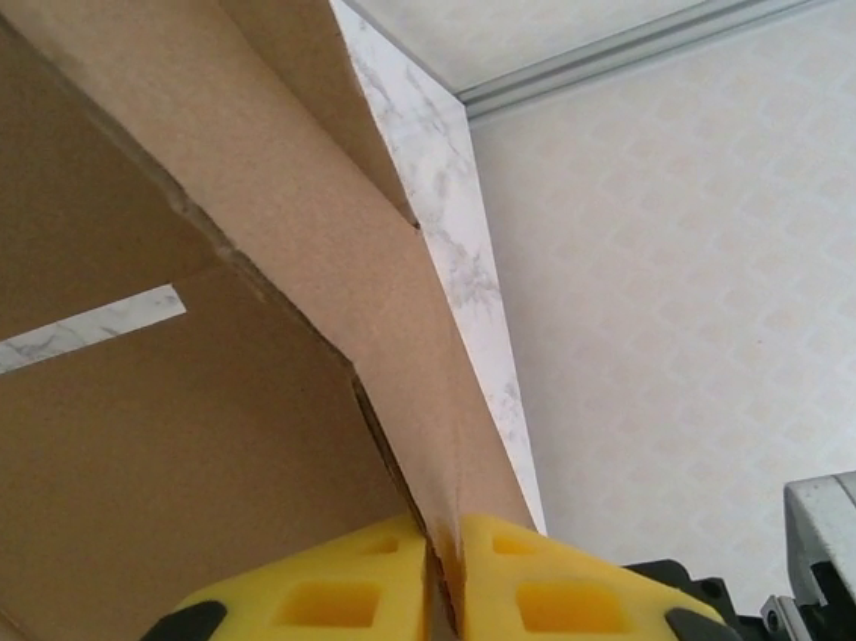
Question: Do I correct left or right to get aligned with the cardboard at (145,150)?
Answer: left

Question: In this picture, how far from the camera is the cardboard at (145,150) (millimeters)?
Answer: 59

